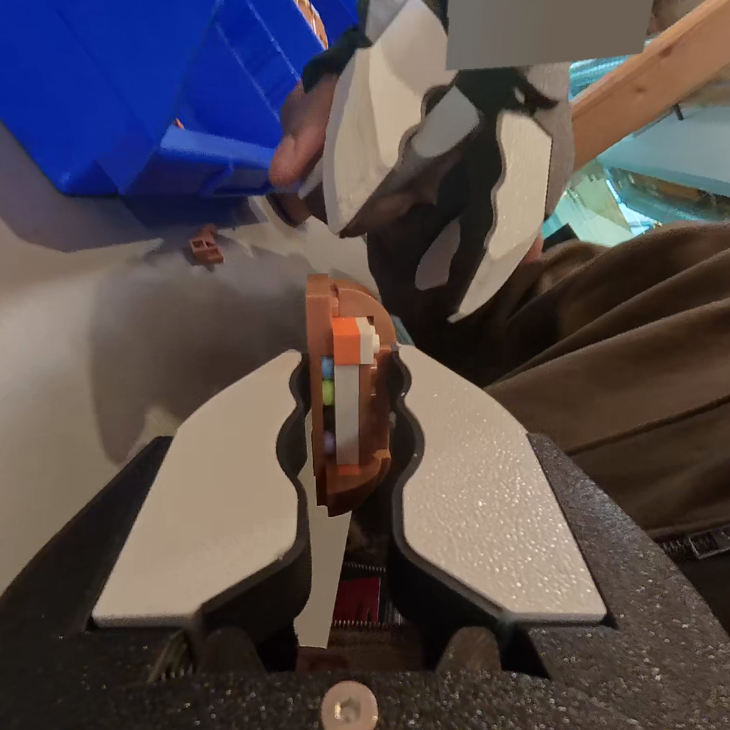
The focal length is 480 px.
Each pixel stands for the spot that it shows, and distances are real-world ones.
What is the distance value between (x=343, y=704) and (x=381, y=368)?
0.281 ft

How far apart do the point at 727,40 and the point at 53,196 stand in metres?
1.98

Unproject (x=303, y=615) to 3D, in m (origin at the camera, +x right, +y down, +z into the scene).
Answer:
(-0.025, 0.102, 0.186)

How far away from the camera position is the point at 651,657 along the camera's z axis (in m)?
0.06

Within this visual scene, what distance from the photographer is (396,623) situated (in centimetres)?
23.5

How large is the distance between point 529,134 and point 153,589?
0.619ft

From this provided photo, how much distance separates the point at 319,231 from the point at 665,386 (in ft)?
1.09

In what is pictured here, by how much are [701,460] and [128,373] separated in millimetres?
260

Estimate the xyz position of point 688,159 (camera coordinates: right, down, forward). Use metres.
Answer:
(2.550, -1.609, 3.916)

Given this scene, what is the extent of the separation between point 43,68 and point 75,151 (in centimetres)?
2.8

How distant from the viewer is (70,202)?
201 mm

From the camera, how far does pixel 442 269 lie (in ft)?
0.64

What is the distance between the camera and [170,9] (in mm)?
155

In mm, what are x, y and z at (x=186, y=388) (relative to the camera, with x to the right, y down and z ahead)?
(-76, 10, 199)

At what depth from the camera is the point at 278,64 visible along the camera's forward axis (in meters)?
0.34

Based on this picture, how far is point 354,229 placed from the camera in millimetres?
236

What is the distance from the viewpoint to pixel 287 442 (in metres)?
0.10

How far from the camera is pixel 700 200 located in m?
4.24
